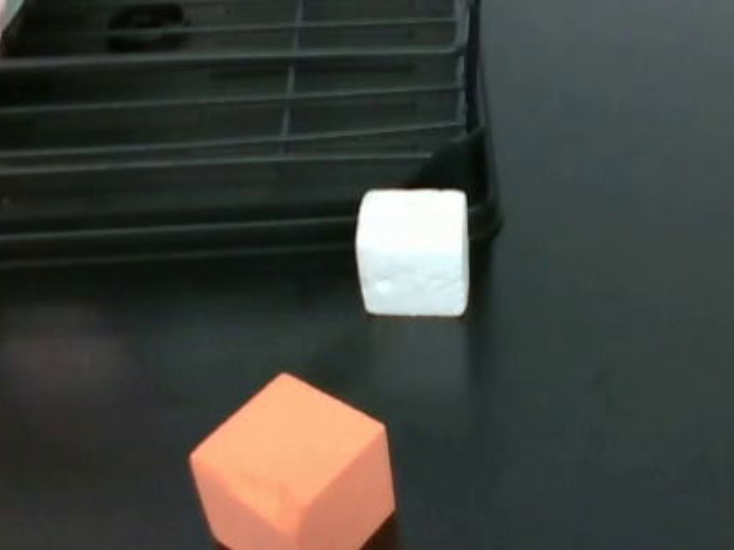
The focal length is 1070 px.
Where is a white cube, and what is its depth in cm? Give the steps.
Position in the image: (413, 252)
Edge pixels: (411, 189), (411, 316)
Apparent size = 316 − 189 = 127 px
Real size ≈ 4.4 cm
Depth = focal length × real size / apparent size = 1070 × 4.4 / 127 = 37.1 cm
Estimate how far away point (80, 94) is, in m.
0.472
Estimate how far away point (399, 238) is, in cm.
36.8
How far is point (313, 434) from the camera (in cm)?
28.6
